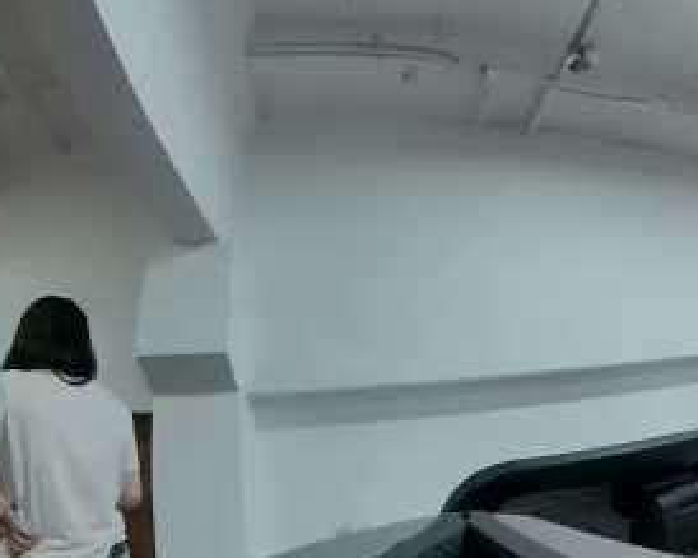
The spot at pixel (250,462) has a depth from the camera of 1.7 m.
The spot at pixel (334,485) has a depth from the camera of 1.7 m.
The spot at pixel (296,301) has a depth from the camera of 1.9 m.
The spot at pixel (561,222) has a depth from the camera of 2.0 m.
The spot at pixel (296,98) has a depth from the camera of 2.4 m.
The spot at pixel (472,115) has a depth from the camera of 2.4 m.
